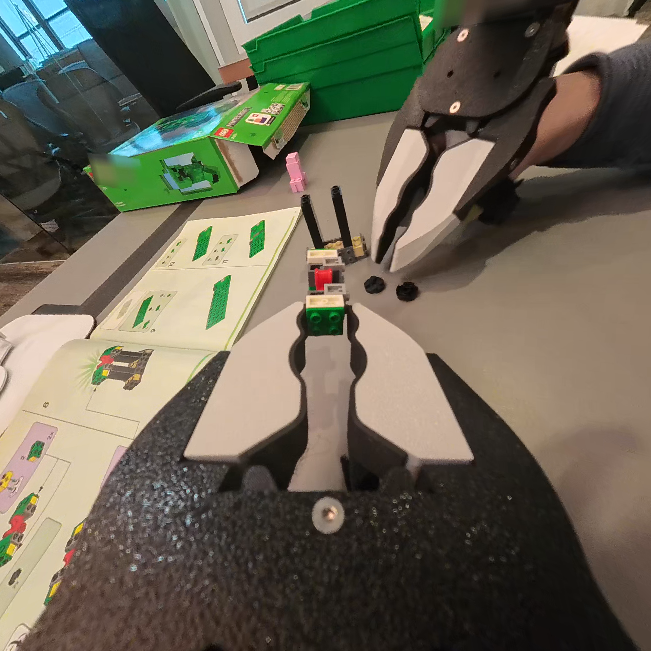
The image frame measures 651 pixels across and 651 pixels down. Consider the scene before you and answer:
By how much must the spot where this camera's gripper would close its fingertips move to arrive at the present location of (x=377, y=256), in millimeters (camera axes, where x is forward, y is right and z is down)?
(72, 41, -46)

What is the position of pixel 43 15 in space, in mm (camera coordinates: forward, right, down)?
(3498, -3606, -3971)

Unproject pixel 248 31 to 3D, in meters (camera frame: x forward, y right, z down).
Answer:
(3.206, -0.909, -3.456)

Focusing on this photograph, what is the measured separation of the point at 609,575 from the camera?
0.332ft

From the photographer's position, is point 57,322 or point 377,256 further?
point 57,322

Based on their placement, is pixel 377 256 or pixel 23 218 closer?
pixel 377 256

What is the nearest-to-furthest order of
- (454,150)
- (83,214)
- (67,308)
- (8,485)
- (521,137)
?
(521,137)
(454,150)
(8,485)
(67,308)
(83,214)

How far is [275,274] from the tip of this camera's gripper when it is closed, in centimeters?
13.8

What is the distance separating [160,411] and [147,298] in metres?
0.271

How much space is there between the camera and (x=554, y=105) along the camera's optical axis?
175mm

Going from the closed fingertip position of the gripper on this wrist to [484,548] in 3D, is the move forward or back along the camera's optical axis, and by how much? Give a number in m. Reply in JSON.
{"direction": "back", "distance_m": 0.098}

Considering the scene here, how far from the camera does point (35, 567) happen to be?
156mm

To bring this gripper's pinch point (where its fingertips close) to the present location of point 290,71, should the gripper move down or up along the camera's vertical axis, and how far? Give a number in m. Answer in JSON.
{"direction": "up", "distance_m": 0.413}

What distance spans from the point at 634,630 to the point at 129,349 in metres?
0.314

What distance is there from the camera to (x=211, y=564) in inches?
1.72

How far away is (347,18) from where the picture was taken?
0.373 metres

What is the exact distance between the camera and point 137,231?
425 mm

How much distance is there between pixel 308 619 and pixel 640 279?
24.3 centimetres

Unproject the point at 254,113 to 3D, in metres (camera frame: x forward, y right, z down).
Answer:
(0.387, -0.101, -0.300)

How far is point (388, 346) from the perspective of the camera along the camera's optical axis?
98mm

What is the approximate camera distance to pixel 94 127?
2601 mm

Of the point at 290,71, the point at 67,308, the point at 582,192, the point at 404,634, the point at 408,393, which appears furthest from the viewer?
the point at 290,71

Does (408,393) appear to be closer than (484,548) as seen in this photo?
No

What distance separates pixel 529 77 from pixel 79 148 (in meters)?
3.692

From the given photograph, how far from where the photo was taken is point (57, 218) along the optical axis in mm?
2190

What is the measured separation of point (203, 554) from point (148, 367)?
0.646 ft

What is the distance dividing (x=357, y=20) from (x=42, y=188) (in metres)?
2.844
